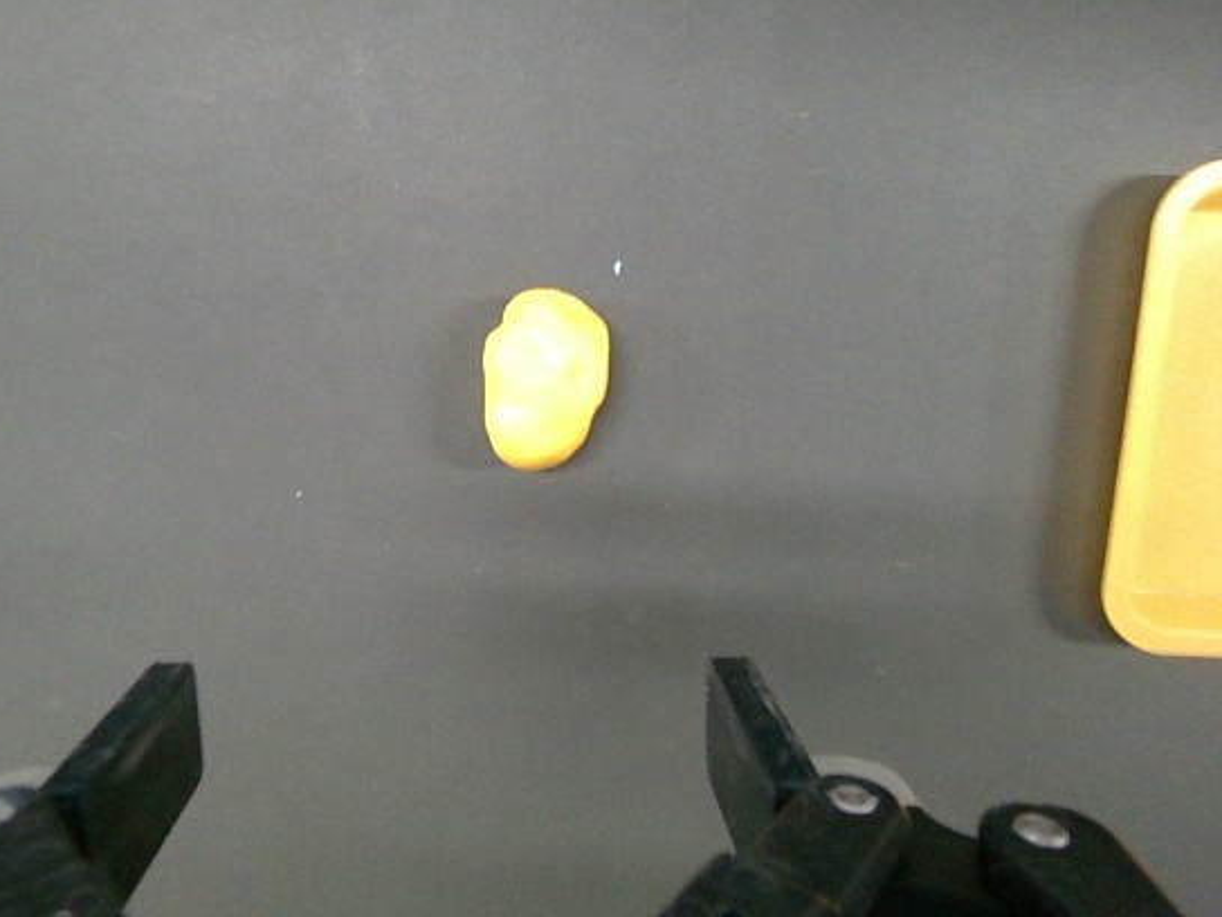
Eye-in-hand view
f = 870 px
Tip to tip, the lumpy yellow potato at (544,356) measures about 4 inches.
